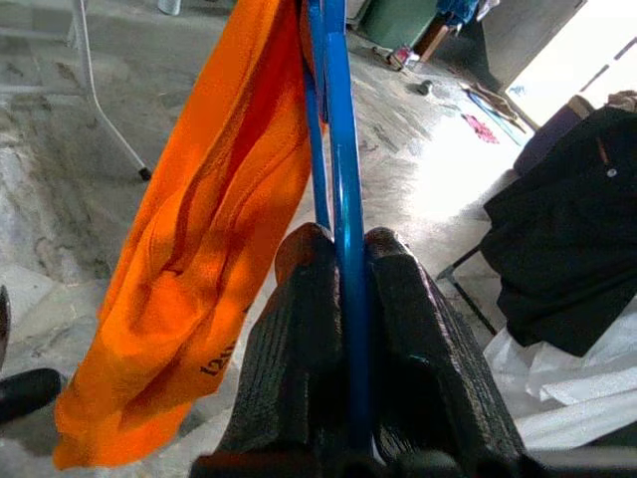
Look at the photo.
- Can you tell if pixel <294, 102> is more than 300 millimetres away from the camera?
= No
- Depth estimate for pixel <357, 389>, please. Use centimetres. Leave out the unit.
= 6.7
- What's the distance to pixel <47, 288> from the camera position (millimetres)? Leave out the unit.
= 799
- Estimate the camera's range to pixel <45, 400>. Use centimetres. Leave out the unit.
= 67.3
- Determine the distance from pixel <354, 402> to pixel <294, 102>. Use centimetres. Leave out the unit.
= 12.0
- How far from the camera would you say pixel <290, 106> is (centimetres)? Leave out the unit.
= 15.6
